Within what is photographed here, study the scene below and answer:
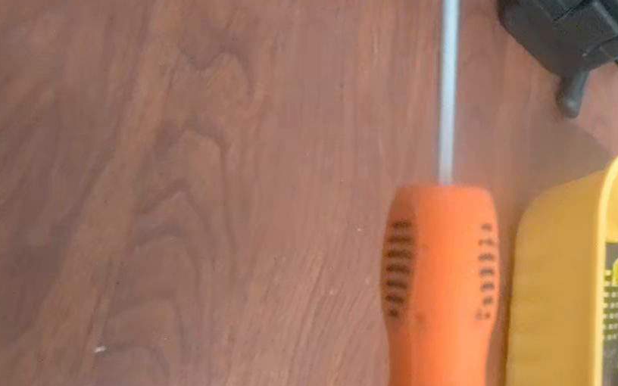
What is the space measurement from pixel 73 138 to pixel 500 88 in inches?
8.53

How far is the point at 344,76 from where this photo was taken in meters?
0.239

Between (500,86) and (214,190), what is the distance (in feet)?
0.594

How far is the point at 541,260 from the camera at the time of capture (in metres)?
0.246

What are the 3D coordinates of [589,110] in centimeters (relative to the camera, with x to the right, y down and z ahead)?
(20.1, -5.7, 33.7)

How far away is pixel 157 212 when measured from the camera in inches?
7.54

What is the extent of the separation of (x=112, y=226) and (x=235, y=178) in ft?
0.146

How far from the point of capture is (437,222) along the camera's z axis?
0.229 feet

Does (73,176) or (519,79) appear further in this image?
(519,79)

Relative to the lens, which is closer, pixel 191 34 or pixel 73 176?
pixel 73 176

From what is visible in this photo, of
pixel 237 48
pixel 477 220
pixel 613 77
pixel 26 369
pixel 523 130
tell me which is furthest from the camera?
pixel 613 77

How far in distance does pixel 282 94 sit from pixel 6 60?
8.7 centimetres

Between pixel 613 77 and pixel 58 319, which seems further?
pixel 613 77

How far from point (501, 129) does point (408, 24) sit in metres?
0.079

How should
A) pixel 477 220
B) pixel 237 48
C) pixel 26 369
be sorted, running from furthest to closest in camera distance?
pixel 237 48
pixel 26 369
pixel 477 220

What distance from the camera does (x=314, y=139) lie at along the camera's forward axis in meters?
0.226

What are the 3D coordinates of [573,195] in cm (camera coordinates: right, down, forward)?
(13.7, 0.0, 24.2)

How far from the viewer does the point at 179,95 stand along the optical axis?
0.203 m

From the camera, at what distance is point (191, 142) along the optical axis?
0.201 meters

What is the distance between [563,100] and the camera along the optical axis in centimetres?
31.4

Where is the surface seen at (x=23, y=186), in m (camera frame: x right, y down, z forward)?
(-0.080, 0.000, 0.176)

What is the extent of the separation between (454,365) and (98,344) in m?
0.140

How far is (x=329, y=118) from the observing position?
23.1 cm
